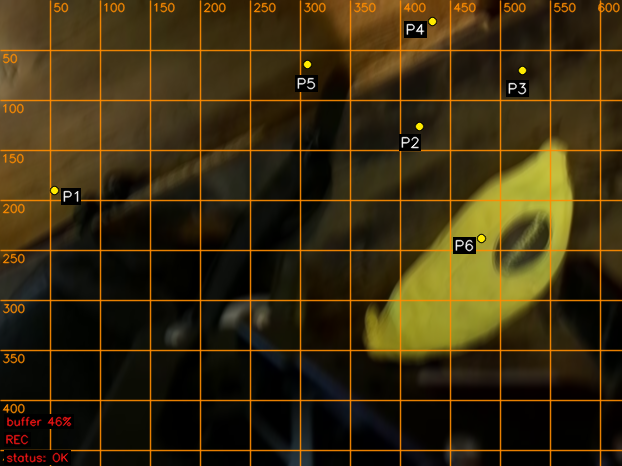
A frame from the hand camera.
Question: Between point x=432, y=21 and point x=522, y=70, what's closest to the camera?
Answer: Closer: point x=522, y=70

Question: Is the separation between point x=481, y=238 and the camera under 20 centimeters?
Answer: Nope

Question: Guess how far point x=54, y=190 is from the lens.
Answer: I'd estimate 124.6 centimeters.

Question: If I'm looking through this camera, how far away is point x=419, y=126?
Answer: Roughly 36.1 centimeters from the viewpoint.

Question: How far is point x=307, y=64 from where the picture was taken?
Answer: The camera is 108.7 centimeters from point x=307, y=64.

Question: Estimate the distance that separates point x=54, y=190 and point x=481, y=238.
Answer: My estimate is 118.5 centimeters.

